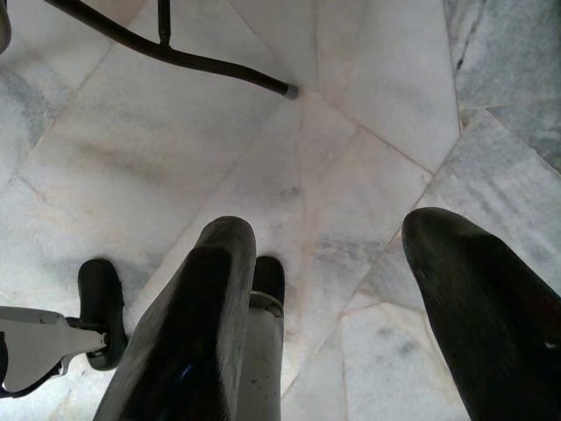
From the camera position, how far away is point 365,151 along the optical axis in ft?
2.175

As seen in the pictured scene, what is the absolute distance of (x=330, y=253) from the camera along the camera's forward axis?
653 millimetres

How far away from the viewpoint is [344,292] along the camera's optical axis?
25.60 inches

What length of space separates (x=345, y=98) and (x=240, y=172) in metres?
0.243

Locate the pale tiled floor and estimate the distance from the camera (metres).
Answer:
[351, 89], 0.670 metres

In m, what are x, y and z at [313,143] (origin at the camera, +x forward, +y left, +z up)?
(0.663, -0.061, 0.120)

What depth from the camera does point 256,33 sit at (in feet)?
2.204

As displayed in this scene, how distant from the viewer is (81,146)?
664mm

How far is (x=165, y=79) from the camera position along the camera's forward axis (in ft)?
2.191

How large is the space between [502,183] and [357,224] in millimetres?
290

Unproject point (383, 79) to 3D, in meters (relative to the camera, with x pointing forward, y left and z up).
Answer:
(0.672, -0.196, 0.245)

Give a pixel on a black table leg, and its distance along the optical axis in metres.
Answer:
(174, 55), 0.521 metres

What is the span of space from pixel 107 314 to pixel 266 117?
1.476 ft

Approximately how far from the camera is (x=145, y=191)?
2.166 feet

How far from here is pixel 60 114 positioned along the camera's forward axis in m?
0.667

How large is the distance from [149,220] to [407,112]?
1.728 ft
